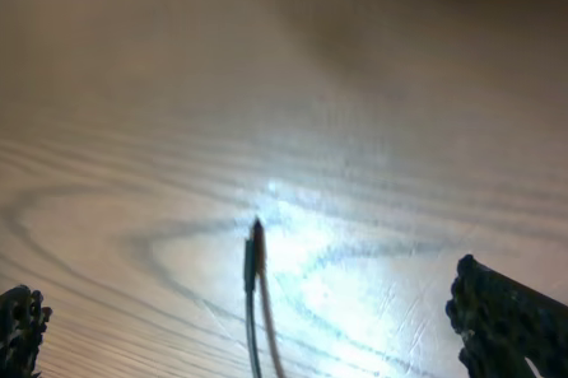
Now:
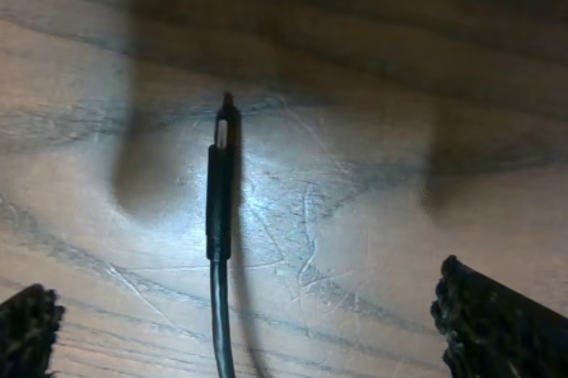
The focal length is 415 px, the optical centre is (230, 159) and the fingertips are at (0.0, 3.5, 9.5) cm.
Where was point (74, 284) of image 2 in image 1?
[182, 309]
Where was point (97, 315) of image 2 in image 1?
[192, 328]
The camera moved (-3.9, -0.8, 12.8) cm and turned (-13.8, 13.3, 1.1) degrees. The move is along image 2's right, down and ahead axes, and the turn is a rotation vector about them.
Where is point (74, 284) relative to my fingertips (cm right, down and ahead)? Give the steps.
Match in image 1: (182, 309)
Lens distortion: small
Without the rotation = (182, 309) rotated by (13.8, -13.3, -1.1) degrees = (87, 209)
Parallax in y = 209 - 284 = -75 px
Pixels from centre = 209 - 159 = 50 px
Depth = (focal length * move down - pixels from centre * move ahead) / parallax = (415 * (-0.8) - 50 * 12.8) / (-75) = (-332 - 640) / (-75) = -972 / (-75) = 13.0 cm
Right of the camera = (x - centre x) * depth / focal length = (74 - 230) * 13.0 / 415 = -4.9 cm
Down from the camera = (y - centre y) * depth / focal length = (284 - 159) * 13.0 / 415 = 3.9 cm
Offset = (right, down, depth) - fingertips = (-4.9, 3.9, 13.0) - (0.0, 3.5, 9.5) = (-4.9, 0.4, 3.5) cm
Between the fingers? no
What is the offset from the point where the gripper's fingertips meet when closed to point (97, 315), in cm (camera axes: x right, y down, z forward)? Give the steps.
Match in image 1: (192, 328)
Lens distortion: small
Without the rotation = (192, 328) rotated by (13.8, -13.3, -1.1) degrees = (99, 226)
Parallax in y = 226 - 315 = -89 px
Pixels from centre = 226 - 159 = 67 px
Depth = (focal length * move down - pixels from centre * move ahead) / parallax = (415 * (-0.8) - 67 * 12.8) / (-89) = (-332 - 857.6) / (-89) = -1189.6 / (-89) = 13.4 cm
Right of the camera = (x - centre x) * depth / focal length = (97 - 230) * 13.4 / 415 = -4.3 cm
Down from the camera = (y - centre y) * depth / focal length = (315 - 159) * 13.4 / 415 = 5.0 cm
Offset = (right, down, depth) - fingertips = (-4.3, 5.0, 13.4) - (0.0, 3.5, 9.5) = (-4.3, 1.5, 3.9) cm
Between the fingers? no
